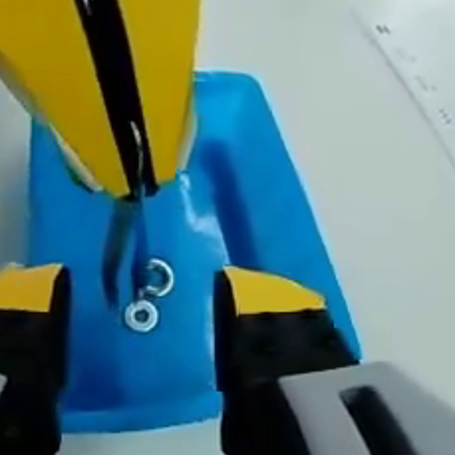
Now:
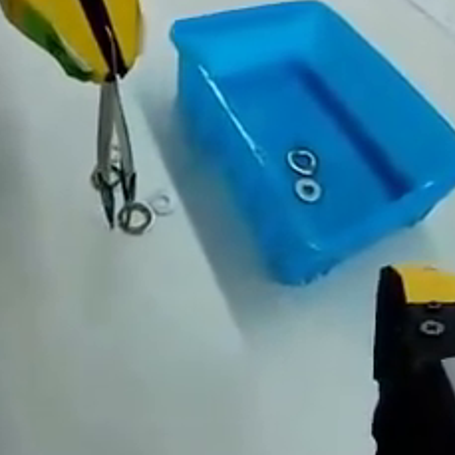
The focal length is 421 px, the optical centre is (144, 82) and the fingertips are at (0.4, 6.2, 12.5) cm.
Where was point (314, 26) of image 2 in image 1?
[240, 107]
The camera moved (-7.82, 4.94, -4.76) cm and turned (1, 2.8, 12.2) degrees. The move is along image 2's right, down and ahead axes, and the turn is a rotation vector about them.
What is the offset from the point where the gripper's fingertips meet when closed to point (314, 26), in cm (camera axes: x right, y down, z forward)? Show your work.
In image 1: (240, 107)
Lens distortion: too large to triangulate
Depth ≈ 28.9 cm
Right of the camera ≈ 12.5 cm
Down from the camera ≈ -4.1 cm
Offset = (right, down, depth) - fingertips = (12.5, -4.1, 28.9) - (0.4, 6.2, 12.5) = (12.1, -10.3, 16.4) cm
Between the fingers? no
